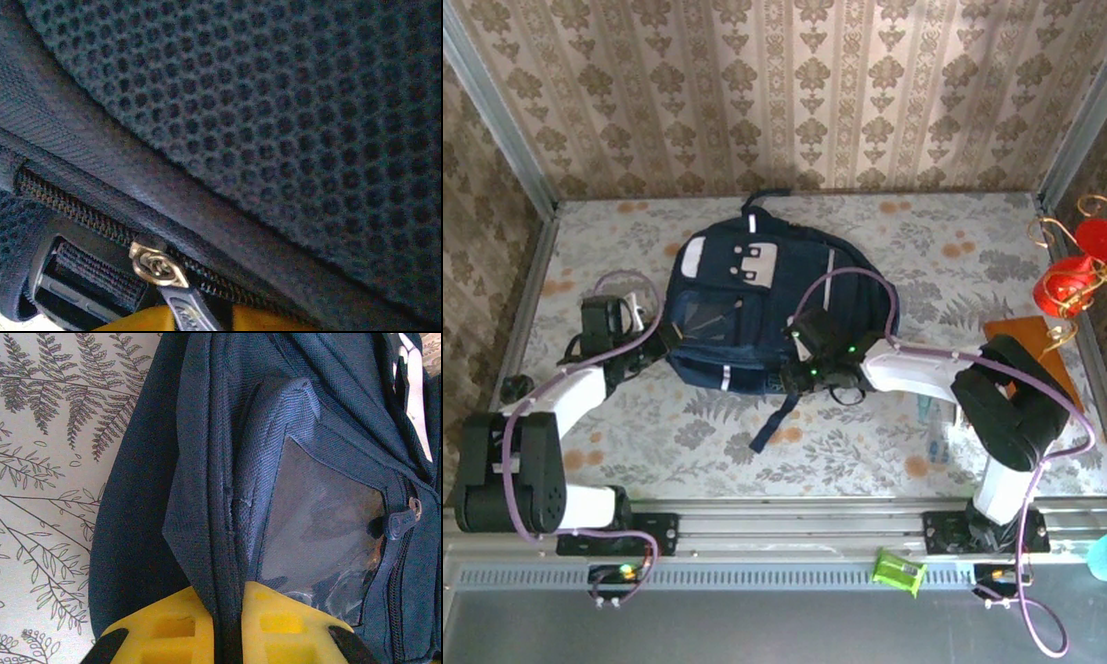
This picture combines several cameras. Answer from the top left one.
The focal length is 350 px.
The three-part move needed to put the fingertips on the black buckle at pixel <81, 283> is 1.3 inches to the left, 0.3 inches up and 0.2 inches forward.
